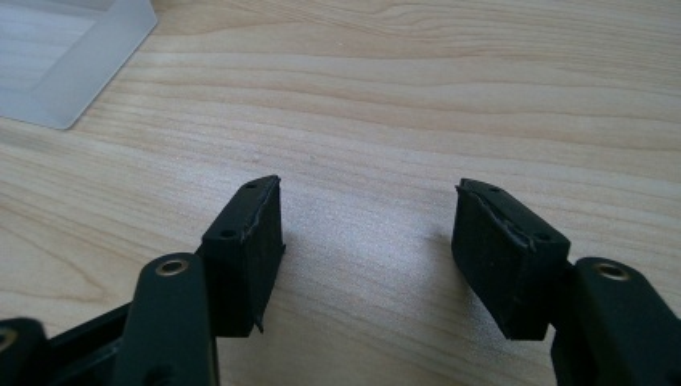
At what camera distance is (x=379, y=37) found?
156mm

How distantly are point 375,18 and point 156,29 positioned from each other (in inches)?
3.96

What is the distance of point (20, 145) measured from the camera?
125 mm

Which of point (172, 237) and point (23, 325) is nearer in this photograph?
point (23, 325)

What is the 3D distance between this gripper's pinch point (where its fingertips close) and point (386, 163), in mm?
21

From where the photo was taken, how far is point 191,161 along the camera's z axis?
12.2 cm

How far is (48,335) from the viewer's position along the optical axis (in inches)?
3.69

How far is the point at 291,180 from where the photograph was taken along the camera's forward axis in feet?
0.390

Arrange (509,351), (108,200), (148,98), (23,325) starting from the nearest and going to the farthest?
1. (23,325)
2. (509,351)
3. (108,200)
4. (148,98)

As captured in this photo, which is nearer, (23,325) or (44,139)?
(23,325)

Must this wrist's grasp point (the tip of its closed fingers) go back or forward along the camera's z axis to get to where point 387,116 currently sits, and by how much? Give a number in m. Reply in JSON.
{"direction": "forward", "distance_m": 0.021}

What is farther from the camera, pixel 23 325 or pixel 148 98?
pixel 148 98

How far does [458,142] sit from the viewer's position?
12.8 centimetres

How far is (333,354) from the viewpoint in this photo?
0.092 meters

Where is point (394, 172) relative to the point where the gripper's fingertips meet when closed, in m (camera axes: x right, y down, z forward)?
(0.010, -0.013, 0.009)

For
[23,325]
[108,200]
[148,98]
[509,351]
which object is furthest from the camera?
[148,98]

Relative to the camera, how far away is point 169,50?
0.495ft

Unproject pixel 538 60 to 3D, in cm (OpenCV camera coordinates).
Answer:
(8.6, -5.7, 15.0)

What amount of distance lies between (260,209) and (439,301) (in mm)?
58

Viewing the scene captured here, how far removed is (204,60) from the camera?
0.148m

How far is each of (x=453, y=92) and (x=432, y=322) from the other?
0.090 meters

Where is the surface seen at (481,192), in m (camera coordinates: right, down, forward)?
(0.034, 0.000, 0.083)

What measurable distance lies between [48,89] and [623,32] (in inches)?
9.34

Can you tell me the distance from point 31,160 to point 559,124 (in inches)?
7.62

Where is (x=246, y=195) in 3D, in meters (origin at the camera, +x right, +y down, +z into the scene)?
(-0.022, 0.001, 0.082)

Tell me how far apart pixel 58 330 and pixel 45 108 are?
0.246 ft

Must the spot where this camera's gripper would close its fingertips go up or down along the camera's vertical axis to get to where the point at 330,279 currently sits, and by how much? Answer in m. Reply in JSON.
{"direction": "down", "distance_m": 0.019}
